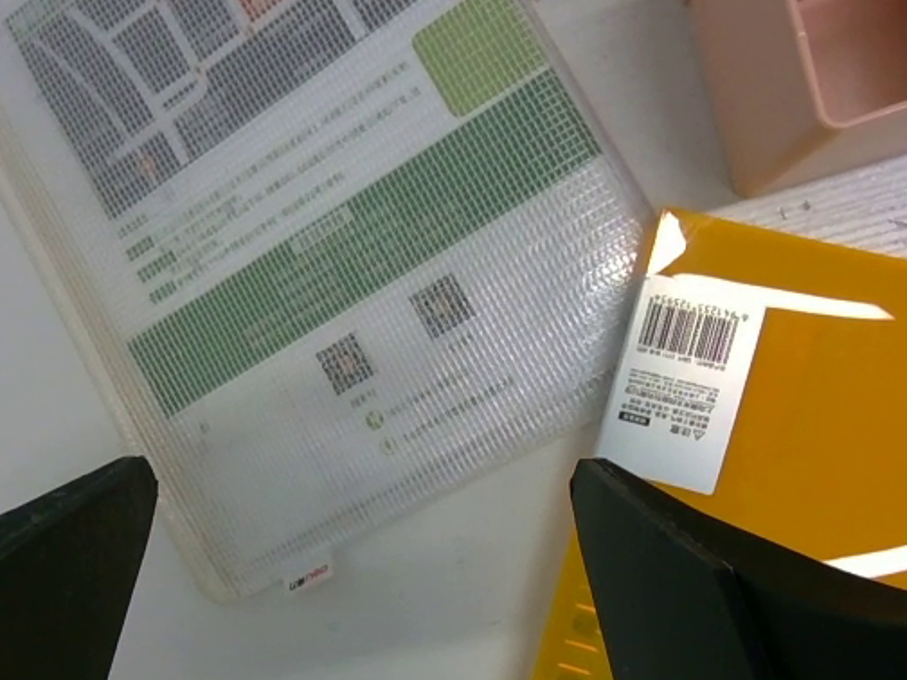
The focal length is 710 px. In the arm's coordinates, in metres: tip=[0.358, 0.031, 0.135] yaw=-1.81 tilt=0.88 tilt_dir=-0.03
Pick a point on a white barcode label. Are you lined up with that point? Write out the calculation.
White barcode label: at (693, 337)
Spot straight below the gripper: (457, 428)
Gap right in the image ≈ 0.084 m
Gap up in the image ≈ 0.034 m
Image right, in the arm's axes = (cos(yaw), sin(yaw)) = (cos(-1.81), sin(-1.81)) = (-0.237, -0.972)
Image up, in the arm's axes = (-sin(yaw), cos(yaw)) = (0.972, -0.237)
Move = gap right · image right + gap up · image up = 0.084 · (-0.237, -0.972) + 0.034 · (0.972, -0.237) = (0.013, -0.090) m
Goal = tip + move = (0.358, 0.031) + (0.013, -0.090) = (0.371, -0.059) m
Length of the move = √(0.013² + (-0.090)²) = 0.091 m
Lined up (within 0.02 m)? 0.091 ≥ 0.02, so no
